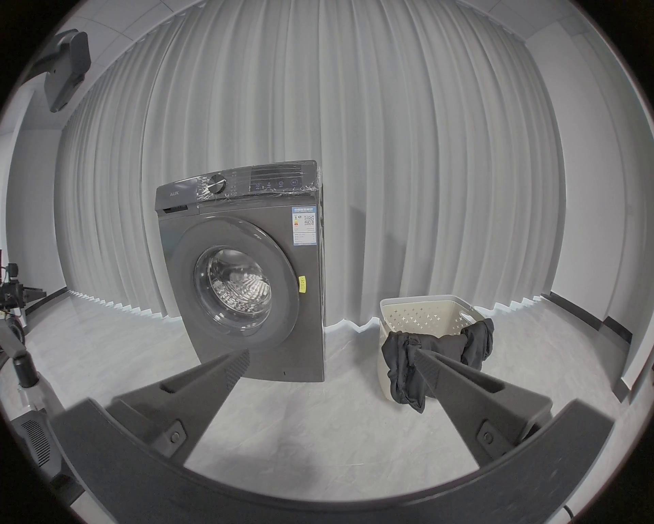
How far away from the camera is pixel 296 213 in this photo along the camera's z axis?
489mm

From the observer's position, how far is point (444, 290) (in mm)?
1030

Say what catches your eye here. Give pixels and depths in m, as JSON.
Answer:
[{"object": "machine", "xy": [245, 274], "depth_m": 0.644}, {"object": "basket", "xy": [425, 317], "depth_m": 0.723}, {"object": "clothes", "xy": [401, 365], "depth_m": 0.442}]

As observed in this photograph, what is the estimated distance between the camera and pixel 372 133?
771mm

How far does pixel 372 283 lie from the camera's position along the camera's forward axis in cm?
103.5

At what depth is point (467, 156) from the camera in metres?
0.770

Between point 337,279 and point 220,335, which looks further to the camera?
point 337,279

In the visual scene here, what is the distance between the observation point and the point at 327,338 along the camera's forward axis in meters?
1.000

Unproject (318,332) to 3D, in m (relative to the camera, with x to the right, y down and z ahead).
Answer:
(-0.029, 0.248, 0.599)

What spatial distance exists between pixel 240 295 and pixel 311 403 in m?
0.521

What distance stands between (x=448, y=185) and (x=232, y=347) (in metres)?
1.346

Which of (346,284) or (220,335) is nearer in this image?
(220,335)

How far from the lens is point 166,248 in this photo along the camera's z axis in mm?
519

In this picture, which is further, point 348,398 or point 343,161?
point 343,161

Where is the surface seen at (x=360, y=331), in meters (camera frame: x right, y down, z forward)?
(0.209, 0.435, 1.053)

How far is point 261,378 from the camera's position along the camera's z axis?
677mm

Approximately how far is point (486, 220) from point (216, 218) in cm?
141.0

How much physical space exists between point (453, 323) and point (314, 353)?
0.623m
